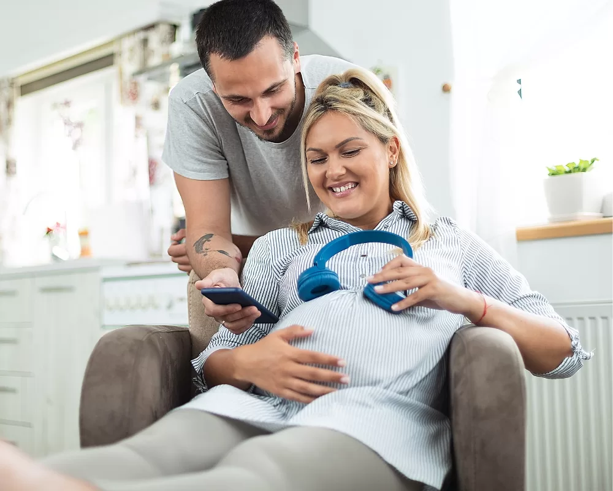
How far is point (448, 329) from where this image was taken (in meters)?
1.11

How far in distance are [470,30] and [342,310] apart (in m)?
1.54

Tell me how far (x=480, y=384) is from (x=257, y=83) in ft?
2.61

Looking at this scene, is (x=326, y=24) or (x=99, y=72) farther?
(x=99, y=72)

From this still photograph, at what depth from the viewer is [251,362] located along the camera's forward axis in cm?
102

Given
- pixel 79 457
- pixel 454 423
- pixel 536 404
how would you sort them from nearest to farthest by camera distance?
pixel 79 457
pixel 454 423
pixel 536 404

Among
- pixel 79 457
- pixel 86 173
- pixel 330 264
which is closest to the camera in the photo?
pixel 79 457

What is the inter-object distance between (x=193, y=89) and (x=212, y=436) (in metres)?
1.00

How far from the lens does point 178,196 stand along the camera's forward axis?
129 inches

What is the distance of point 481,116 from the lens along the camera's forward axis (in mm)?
2191

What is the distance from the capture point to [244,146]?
1623mm

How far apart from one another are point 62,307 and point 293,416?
218cm

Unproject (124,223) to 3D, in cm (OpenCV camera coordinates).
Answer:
(-96, -12, 332)

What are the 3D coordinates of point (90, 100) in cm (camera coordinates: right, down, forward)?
(-137, -92, 398)

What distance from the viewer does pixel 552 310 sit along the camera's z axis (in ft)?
3.86

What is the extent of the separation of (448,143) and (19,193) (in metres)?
3.03

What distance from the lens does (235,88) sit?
1361 mm

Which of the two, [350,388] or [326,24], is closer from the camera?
[350,388]

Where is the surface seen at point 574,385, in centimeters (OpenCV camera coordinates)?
(79, 41, 185)

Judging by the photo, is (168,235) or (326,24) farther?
(168,235)

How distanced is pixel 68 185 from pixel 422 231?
3.36 metres

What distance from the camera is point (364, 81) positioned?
1386mm

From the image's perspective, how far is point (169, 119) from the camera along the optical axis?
5.51 feet
